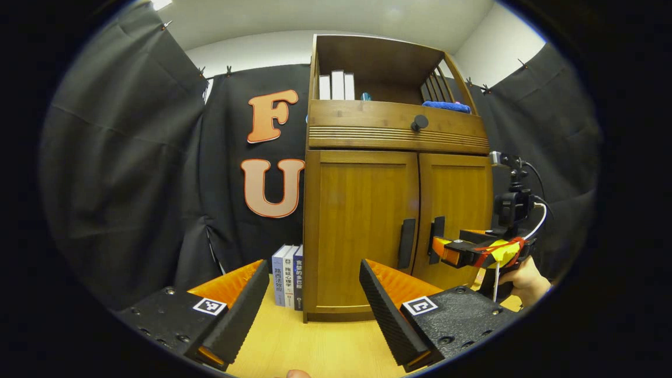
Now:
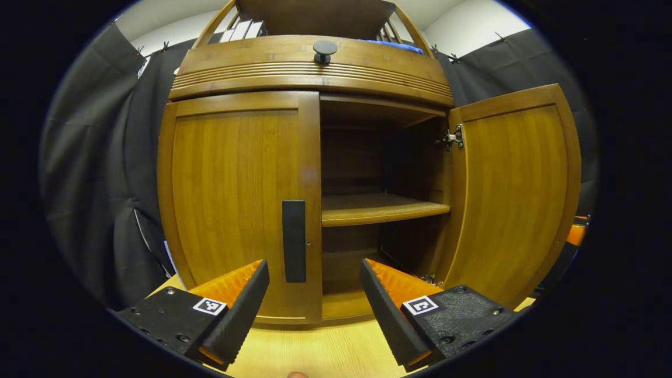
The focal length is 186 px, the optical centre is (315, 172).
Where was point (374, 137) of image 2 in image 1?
hidden
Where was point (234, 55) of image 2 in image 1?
[355, 116]
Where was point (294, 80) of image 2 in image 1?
[402, 144]
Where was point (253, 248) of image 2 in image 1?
[374, 253]
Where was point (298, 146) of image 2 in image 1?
[407, 188]
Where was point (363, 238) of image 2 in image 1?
hidden
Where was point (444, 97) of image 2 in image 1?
[483, 148]
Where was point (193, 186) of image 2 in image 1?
[338, 213]
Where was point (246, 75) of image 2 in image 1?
[370, 136]
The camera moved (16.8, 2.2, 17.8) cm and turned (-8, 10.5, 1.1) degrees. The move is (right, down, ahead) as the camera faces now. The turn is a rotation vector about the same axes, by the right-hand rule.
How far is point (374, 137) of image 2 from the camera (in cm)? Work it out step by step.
Match in image 1: hidden, so can't triangulate
Depth ≈ 62.9 cm
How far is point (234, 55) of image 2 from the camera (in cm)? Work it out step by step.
Match in image 1: (355, 116)
Lens distortion: too large to triangulate
Depth ≈ 25.6 cm
